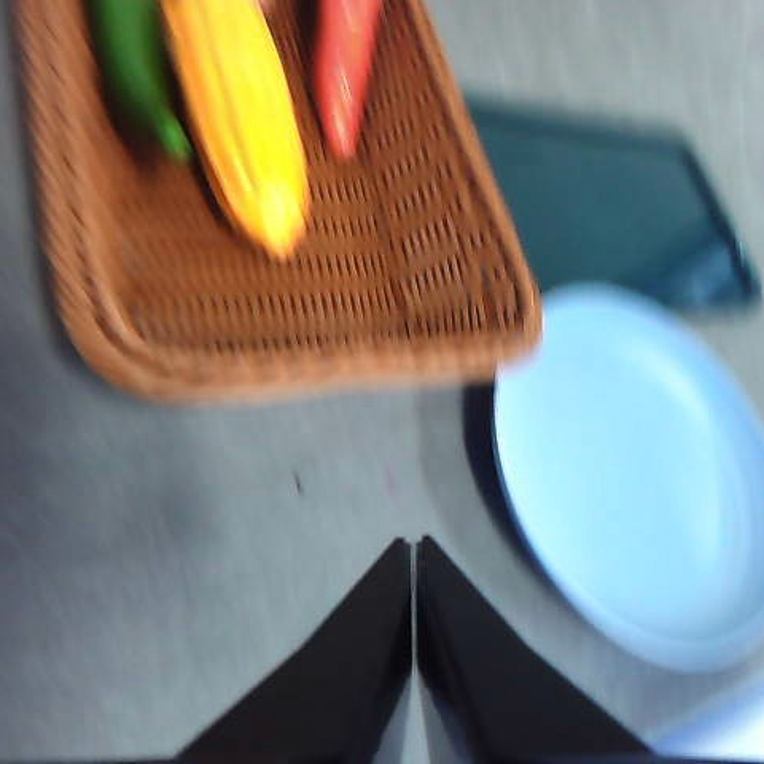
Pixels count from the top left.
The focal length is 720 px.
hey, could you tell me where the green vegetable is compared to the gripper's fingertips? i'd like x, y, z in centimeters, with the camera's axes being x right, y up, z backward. (-11.9, 16.2, -18.6)
